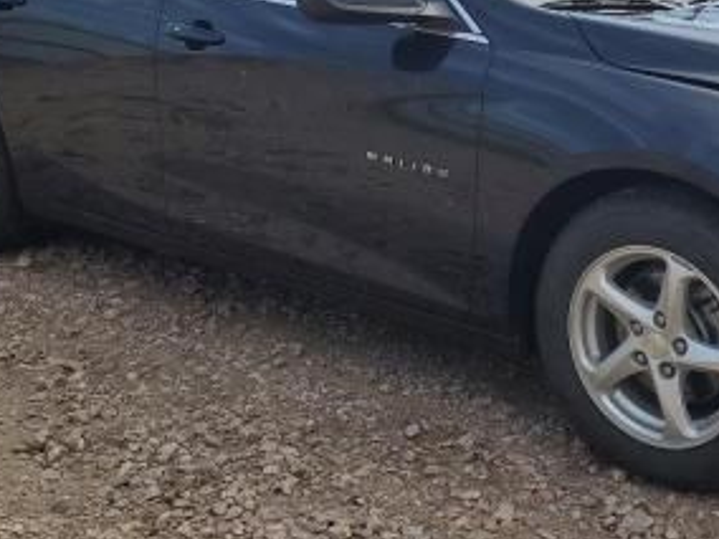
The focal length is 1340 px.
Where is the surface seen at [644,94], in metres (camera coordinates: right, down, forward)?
(0.67, -0.41, 3.11)

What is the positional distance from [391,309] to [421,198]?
0.39 meters

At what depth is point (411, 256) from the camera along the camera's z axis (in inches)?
144

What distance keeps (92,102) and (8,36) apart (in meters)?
0.53

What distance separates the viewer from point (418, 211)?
360 centimetres

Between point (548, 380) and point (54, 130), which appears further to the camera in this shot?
point (54, 130)

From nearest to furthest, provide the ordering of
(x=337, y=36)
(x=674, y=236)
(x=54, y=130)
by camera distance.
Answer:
(x=674, y=236)
(x=337, y=36)
(x=54, y=130)

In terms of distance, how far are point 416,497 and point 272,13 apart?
58.5 inches

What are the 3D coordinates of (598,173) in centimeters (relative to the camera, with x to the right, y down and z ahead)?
(58, -23, 321)

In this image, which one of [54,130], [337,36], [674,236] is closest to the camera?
[674,236]

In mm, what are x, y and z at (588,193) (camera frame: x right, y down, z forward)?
(568, -187, 3289)

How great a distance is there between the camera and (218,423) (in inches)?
150

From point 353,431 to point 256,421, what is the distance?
28 centimetres

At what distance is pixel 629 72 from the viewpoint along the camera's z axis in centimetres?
316

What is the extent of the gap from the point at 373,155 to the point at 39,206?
172cm

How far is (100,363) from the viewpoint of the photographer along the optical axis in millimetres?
4251

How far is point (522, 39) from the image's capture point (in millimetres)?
3364

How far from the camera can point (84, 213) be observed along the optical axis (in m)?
4.74

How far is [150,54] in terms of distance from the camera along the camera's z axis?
14.0ft

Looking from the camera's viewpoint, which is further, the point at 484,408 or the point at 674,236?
the point at 484,408

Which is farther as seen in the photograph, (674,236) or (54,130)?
(54,130)

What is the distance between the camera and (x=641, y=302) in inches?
126

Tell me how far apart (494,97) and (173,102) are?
1.24 meters
